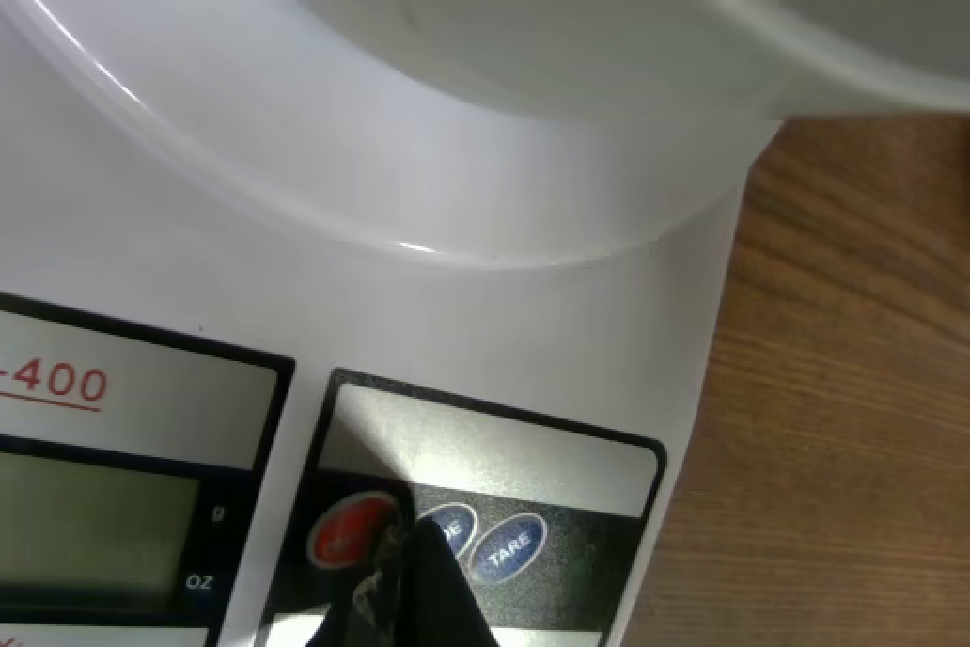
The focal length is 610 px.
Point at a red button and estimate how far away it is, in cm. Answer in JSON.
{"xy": [346, 536], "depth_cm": 9.5}
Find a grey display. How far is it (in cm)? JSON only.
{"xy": [6, 508], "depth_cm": 7.7}
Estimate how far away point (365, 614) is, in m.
0.065
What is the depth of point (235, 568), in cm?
8.9
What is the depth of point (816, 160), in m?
0.164
